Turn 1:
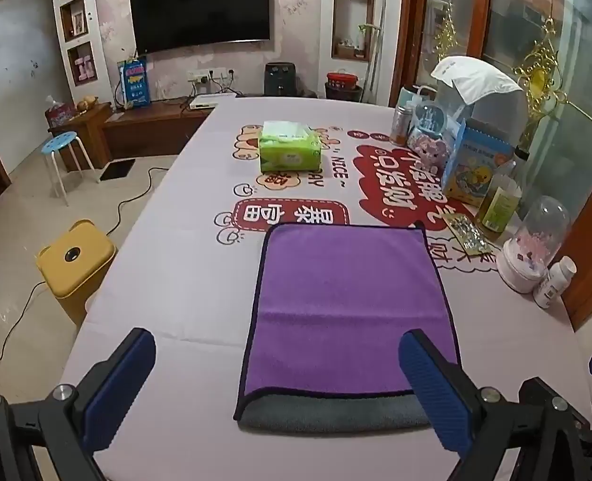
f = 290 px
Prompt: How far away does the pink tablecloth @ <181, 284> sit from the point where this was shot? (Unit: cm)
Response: 41.5

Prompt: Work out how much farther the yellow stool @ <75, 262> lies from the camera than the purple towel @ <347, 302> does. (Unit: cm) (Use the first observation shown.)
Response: 39.1

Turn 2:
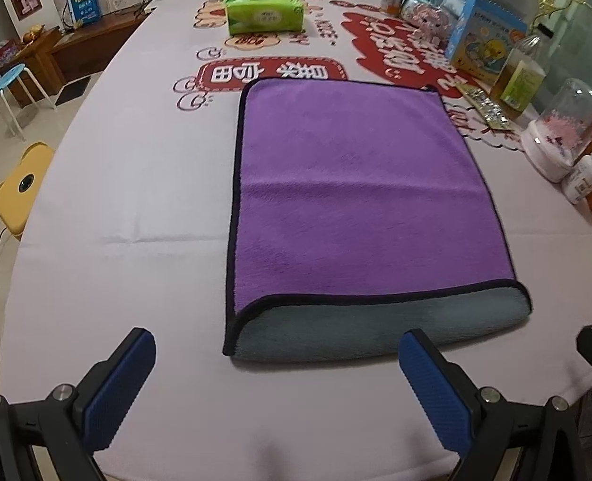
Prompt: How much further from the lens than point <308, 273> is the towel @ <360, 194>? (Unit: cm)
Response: 3.9

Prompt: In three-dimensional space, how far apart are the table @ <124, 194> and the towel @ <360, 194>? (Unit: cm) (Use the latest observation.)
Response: 23.7

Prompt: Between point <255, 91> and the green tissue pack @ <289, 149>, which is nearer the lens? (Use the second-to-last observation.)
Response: green tissue pack @ <289, 149>

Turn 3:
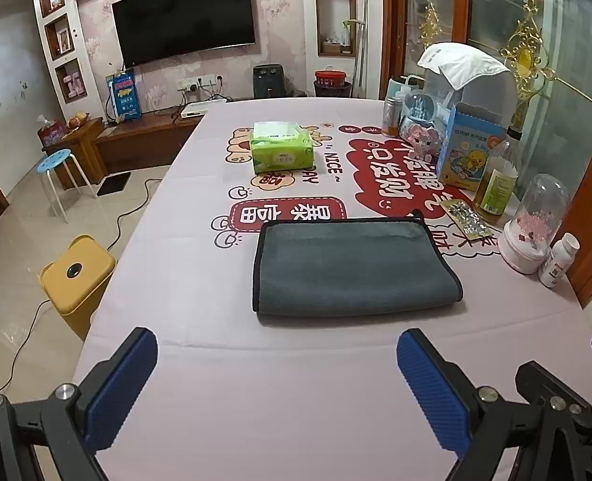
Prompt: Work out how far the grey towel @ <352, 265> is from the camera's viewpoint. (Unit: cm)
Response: 43.0

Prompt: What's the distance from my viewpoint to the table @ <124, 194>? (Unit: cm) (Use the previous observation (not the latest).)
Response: 25.9

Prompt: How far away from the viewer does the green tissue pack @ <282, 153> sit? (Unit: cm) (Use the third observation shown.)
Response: 60.5

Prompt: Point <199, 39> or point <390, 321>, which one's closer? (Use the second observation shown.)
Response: point <390, 321>

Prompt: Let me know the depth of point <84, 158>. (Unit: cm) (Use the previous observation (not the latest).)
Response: 27.8

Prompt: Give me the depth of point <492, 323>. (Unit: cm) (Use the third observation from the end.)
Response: 38.2

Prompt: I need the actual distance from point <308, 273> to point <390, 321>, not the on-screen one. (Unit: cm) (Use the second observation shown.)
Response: 7.7

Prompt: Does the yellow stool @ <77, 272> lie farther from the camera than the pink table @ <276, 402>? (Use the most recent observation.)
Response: yep

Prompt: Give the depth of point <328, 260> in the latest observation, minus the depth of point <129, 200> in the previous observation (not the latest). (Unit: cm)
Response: 18.0

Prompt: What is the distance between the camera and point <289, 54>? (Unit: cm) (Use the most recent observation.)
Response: 191.8

